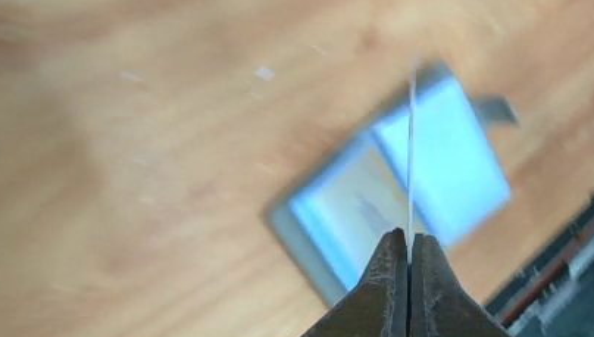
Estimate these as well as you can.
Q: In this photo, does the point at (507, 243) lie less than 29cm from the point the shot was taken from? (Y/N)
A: N.
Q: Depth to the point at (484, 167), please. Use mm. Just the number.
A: 401
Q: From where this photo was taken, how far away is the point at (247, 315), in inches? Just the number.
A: 13.7
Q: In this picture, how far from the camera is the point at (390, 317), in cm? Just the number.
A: 9.1
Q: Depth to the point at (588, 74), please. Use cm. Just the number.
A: 50.5
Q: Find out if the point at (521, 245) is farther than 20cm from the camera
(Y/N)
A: Y.
